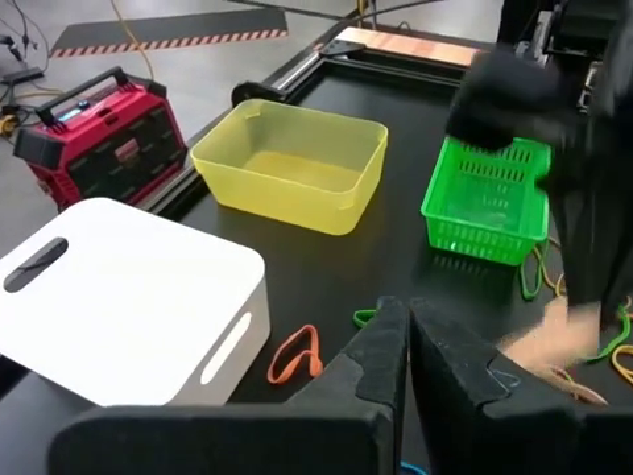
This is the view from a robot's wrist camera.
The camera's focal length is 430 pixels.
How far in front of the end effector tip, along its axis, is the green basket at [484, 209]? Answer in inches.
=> 14.2 in
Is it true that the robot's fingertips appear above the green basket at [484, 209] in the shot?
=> no
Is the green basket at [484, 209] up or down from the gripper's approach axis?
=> down
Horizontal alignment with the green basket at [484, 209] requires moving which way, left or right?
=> right
